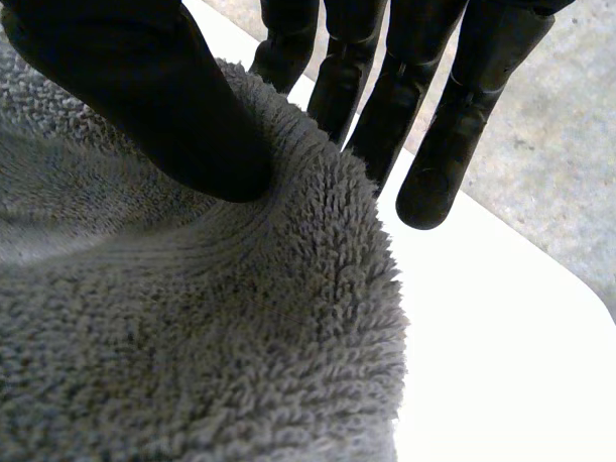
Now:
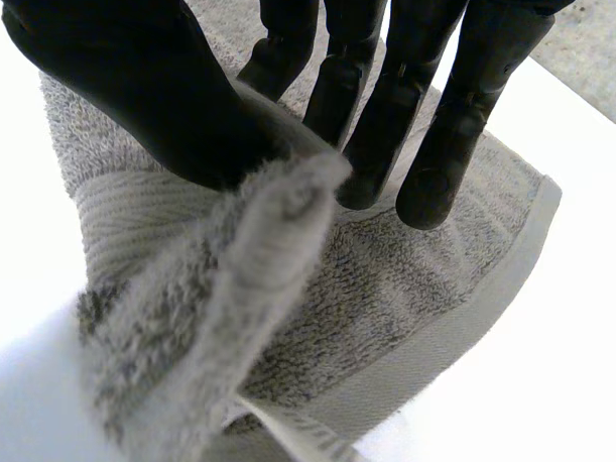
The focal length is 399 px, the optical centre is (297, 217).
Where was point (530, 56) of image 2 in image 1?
hidden
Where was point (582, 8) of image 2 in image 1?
hidden
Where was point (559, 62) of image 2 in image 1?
hidden
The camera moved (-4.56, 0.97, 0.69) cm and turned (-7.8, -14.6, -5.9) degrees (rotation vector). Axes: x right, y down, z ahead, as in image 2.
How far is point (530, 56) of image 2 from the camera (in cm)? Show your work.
In image 1: hidden, so can't triangulate
Depth ≈ 57.4 cm
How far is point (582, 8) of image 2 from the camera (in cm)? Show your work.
In image 1: hidden, so can't triangulate
Depth ≈ 52.0 cm
